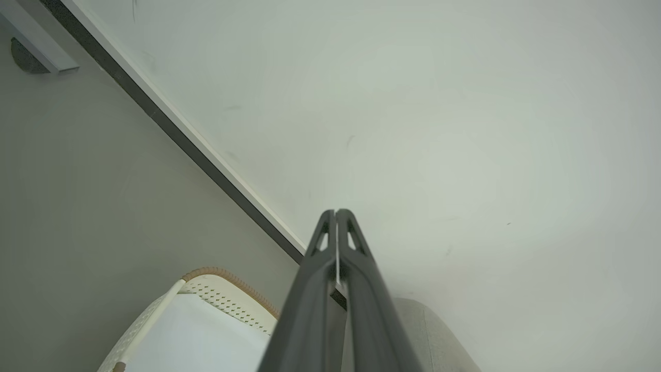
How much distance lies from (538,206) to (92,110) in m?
1.03

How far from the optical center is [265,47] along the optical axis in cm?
49.1

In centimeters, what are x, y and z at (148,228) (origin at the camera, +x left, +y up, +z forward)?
(36.6, -6.4, 49.7)

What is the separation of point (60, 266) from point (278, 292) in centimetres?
46.7

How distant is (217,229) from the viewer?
24.93 inches

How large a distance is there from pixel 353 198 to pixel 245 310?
361mm

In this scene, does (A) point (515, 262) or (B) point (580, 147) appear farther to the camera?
(A) point (515, 262)

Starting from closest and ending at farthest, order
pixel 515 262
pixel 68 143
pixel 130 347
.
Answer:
pixel 130 347 → pixel 68 143 → pixel 515 262

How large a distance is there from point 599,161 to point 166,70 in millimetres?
974

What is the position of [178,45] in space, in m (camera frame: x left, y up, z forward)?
(0.316, 0.315, 0.508)

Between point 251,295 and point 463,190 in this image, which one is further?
point 463,190

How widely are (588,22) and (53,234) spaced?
3.115ft

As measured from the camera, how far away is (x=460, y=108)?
507 mm

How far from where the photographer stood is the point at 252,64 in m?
0.51

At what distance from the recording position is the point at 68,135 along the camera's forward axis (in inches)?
17.39

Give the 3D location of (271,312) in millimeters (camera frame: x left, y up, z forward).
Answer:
(109, -216, 465)

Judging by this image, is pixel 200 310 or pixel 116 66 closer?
pixel 200 310

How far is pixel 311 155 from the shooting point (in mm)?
610

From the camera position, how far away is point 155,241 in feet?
1.63

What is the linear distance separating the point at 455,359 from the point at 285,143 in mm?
667

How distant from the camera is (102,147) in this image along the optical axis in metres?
0.48

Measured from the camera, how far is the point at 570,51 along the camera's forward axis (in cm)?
42.8

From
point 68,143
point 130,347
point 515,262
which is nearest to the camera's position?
point 130,347
